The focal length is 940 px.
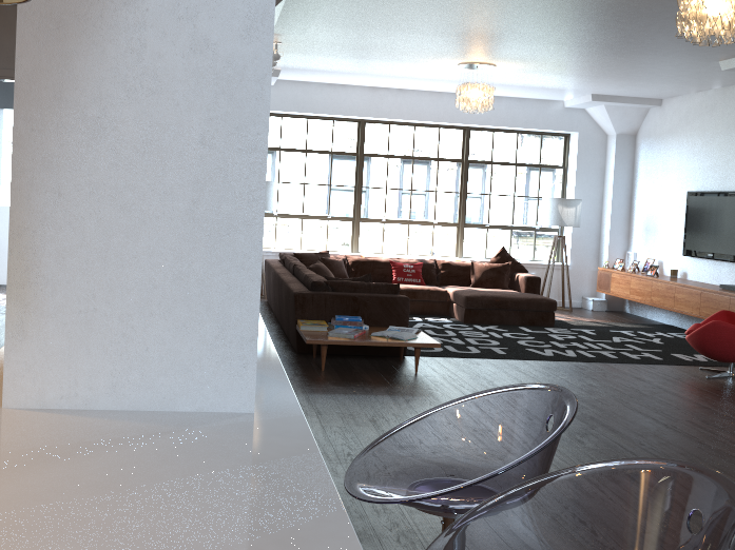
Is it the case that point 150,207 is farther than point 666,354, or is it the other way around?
point 666,354

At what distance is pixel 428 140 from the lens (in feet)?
44.7

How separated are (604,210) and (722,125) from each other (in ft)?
8.98

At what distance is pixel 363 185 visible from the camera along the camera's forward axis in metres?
13.5

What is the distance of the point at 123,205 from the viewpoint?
223 cm

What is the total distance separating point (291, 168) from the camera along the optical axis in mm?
13275

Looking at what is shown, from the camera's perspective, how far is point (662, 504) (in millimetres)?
1525

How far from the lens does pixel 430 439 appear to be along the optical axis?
224 cm

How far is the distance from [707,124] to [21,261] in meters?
10.7

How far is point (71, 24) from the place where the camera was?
217cm

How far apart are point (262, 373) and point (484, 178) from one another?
11250 mm

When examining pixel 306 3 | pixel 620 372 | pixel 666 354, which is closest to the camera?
pixel 306 3

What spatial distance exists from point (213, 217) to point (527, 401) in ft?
2.84

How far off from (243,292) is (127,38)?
0.67m

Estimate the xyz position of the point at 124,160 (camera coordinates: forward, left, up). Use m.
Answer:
(2.22, 0.58, 0.27)

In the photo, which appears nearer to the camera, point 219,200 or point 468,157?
point 219,200

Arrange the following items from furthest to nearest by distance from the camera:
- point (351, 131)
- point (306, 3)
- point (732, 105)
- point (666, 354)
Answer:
point (351, 131)
point (732, 105)
point (666, 354)
point (306, 3)

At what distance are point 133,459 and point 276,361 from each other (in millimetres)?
1199

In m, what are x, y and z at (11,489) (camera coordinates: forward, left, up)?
(1.65, 0.63, -0.38)

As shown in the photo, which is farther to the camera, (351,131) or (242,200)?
(351,131)

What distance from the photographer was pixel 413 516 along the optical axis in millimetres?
4226

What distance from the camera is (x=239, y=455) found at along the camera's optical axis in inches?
76.6

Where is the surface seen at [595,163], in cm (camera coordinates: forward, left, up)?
(1368, -333, 163)
